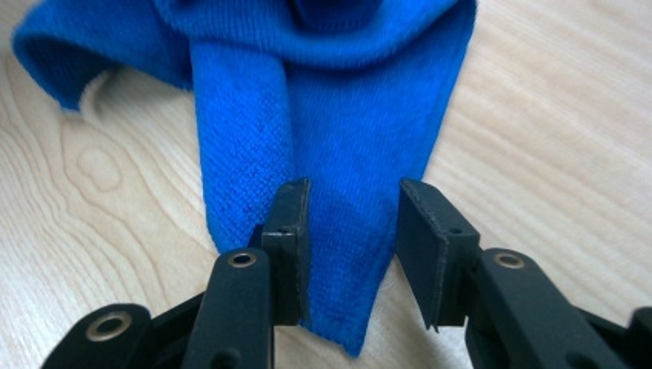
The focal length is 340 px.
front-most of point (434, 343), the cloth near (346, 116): Point (434, 343).
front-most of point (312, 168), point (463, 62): Point (312, 168).
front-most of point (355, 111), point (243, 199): Point (243, 199).
